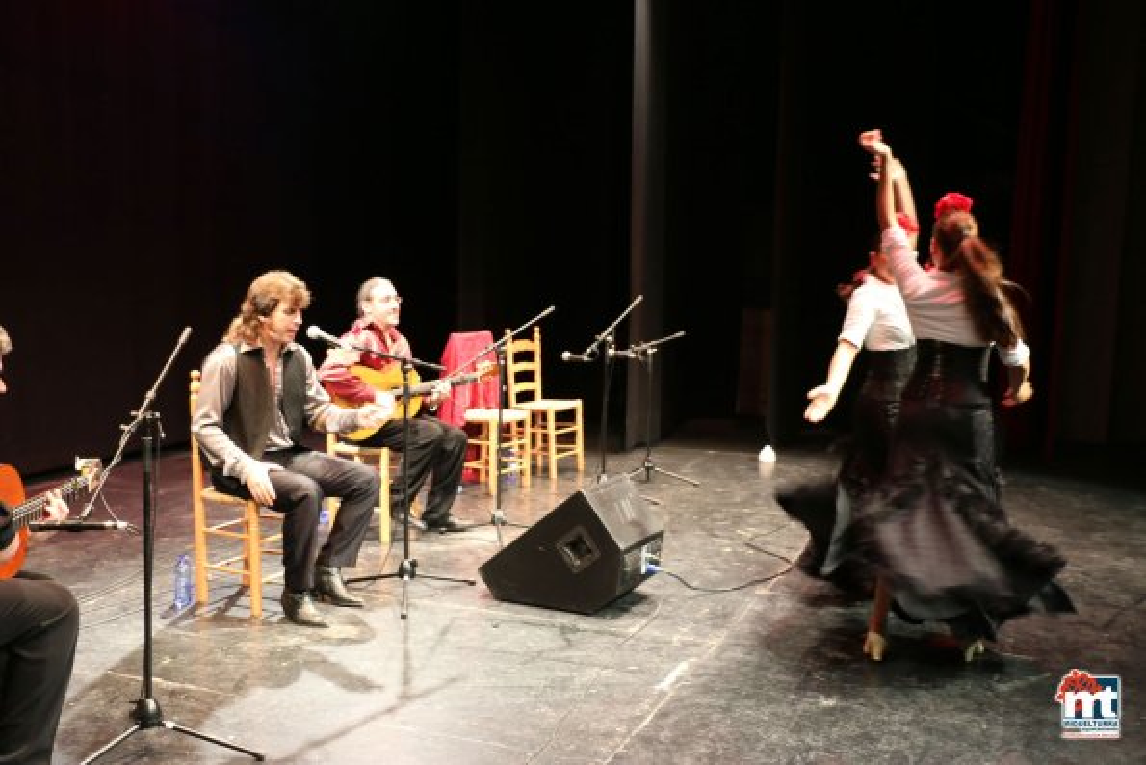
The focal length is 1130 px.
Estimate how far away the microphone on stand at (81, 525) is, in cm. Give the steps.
Opposite edges: (30, 526), (133, 526)
True size: about 24.7 cm
Size in the image = 133 - 30 = 103 px
Depth = focal length * true size / size in the image = 1130 * 24.7 / 103 = 271.0 cm
